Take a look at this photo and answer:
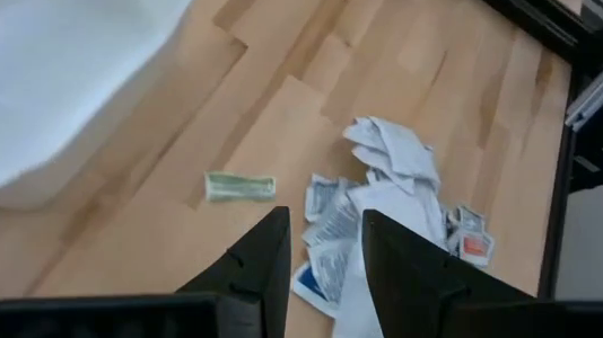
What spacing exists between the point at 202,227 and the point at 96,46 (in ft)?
0.55

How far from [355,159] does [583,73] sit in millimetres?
386

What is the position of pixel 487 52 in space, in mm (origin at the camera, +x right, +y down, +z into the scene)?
(232, -146, 453)

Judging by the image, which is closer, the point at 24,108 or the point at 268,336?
the point at 268,336

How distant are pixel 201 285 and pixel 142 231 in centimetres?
22.0

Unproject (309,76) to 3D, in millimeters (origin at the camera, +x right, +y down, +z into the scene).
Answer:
(8, -90, 351)

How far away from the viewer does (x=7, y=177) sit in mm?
173

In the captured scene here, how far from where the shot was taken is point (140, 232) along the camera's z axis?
258 mm

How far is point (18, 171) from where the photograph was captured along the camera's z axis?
0.18 metres

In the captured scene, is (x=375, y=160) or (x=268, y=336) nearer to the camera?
(x=268, y=336)

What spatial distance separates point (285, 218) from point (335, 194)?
0.704 ft

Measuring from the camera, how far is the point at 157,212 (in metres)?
0.27

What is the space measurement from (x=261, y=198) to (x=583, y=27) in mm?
522

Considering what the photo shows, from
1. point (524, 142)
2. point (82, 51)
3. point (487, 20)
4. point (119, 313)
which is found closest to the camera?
point (119, 313)

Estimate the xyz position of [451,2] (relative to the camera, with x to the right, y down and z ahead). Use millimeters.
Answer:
(191, -213, 461)

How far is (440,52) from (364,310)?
30.8cm

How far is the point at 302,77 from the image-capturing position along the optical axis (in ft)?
1.14

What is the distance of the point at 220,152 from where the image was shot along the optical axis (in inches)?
11.69

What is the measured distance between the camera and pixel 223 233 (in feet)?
0.91

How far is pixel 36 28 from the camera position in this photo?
0.898ft

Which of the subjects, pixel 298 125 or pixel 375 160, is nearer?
pixel 375 160

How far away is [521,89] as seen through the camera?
0.45 meters

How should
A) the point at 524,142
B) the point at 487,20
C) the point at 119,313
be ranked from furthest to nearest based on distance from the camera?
the point at 487,20
the point at 524,142
the point at 119,313
